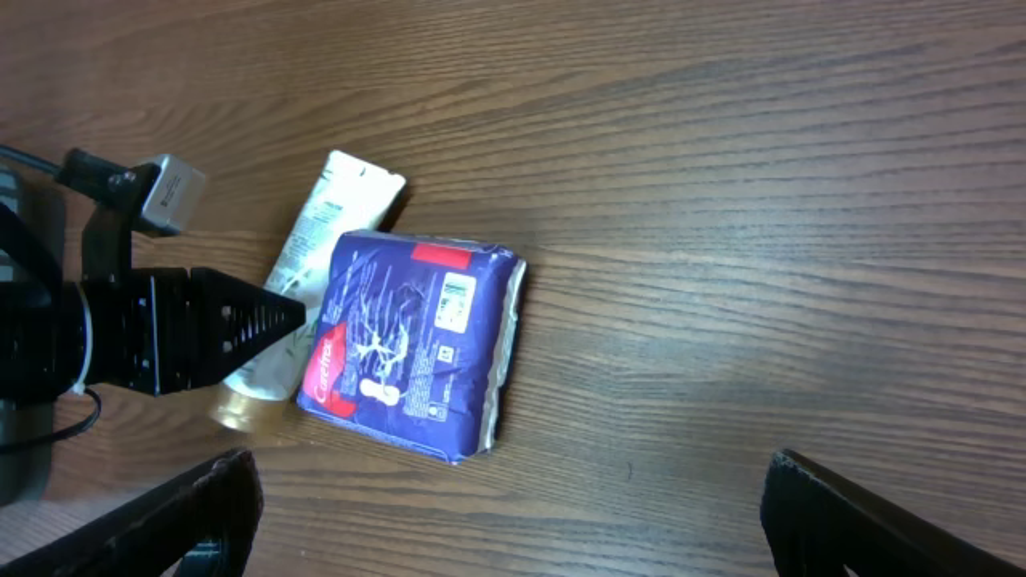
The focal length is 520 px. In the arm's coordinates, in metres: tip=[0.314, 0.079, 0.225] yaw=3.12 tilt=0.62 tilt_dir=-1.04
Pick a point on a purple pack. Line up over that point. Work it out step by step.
Purple pack: at (404, 377)
Where the gripper would land: (646, 378)
Gap right in the picture ≈ -0.131 m
Gap up in the picture ≈ 0.000 m
Picture right, in the arm's axes = (cos(yaw), sin(yaw)) = (cos(3.12), sin(3.12)) = (-1.000, 0.022)
Picture up, in the arm's axes = (-sin(yaw), cos(yaw)) = (-0.022, -1.000)
Move = gap right × picture right + gap up × picture up = -0.131 × (-1.000, 0.022) + 0.000 × (-0.022, -1.000) = (0.131, -0.003) m
Target = tip + move = (0.314, 0.079) + (0.131, -0.003) = (0.445, 0.076) m
Distance to move = √(0.131² + (-0.003)²) = 0.131 m
Already lined up (within 0.02 m)? 0.131 ≥ 0.02, so no
